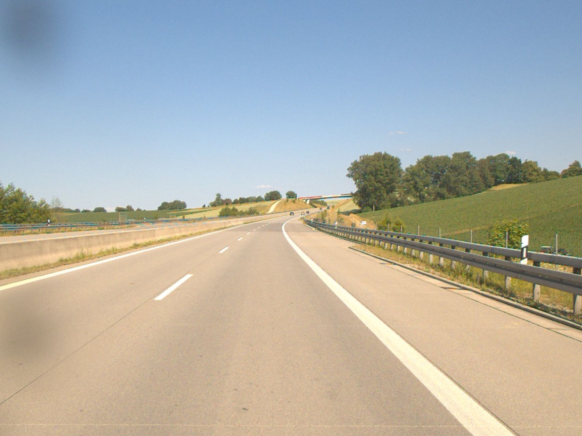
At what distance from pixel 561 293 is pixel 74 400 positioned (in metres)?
10.5

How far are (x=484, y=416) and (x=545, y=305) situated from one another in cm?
754

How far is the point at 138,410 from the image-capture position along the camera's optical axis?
5.52 metres

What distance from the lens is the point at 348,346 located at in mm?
8331

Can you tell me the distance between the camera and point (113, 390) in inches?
242

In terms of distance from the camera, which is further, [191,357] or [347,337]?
[347,337]

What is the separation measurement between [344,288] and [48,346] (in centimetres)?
832

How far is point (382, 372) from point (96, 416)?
293 centimetres

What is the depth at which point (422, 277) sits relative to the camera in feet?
62.0

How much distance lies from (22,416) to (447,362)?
437 centimetres

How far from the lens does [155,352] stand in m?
7.78

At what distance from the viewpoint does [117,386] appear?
625 cm

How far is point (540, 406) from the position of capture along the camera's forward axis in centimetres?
582

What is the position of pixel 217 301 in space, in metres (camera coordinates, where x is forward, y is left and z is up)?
(12.77, 1.37, -1.48)

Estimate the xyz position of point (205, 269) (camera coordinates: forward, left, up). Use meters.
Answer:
(20.77, 2.58, -1.47)

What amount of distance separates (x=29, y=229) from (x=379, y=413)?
59.6m

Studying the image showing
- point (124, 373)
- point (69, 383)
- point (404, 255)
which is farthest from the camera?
point (404, 255)

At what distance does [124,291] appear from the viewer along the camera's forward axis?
47.3ft

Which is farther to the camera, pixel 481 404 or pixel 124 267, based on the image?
pixel 124 267

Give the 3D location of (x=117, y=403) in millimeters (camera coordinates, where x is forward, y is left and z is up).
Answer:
(5636, 1420, -1452)

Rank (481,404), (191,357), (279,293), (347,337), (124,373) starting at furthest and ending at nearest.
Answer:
(279,293)
(347,337)
(191,357)
(124,373)
(481,404)

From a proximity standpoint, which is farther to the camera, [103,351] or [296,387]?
[103,351]

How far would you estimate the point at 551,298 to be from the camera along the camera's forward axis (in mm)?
13342
